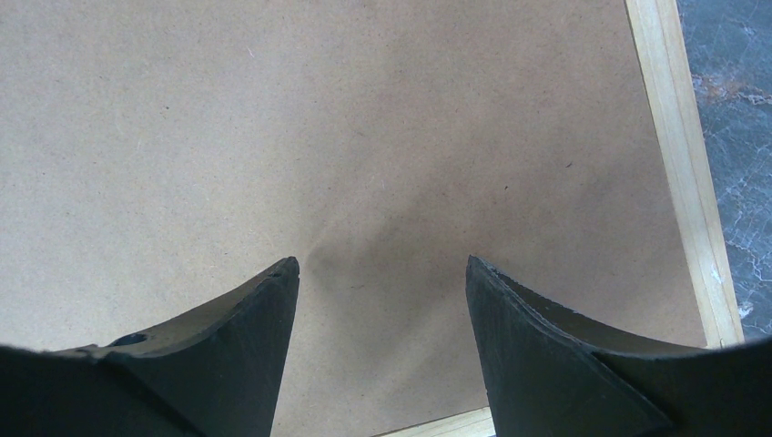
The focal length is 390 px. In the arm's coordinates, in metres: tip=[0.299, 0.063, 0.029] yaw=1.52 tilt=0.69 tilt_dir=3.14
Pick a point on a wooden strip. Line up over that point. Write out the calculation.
Wooden strip: at (655, 23)
Where the gripper would land: (382, 255)
Gap right in the image ~ 0.098 m
Gap up in the image ~ 0.088 m
Image right, in the arm's axes = (cos(yaw), sin(yaw)) = (cos(1.52), sin(1.52)) = (0.051, 0.999)
Image up, in the arm's axes = (-sin(yaw), cos(yaw)) = (-0.999, 0.051)
Move = gap right * image right + gap up * image up = 0.098 * (0.051, 0.999) + 0.088 * (-0.999, 0.051) = (-0.083, 0.102) m
New position = tip + move = (0.299, 0.063) + (-0.083, 0.102) = (0.216, 0.165) m
Length of the move = sqrt((-0.083)**2 + 0.102**2) = 0.132 m
Lined up before moving (within 0.02 m)? 0.132 >= 0.02, so no
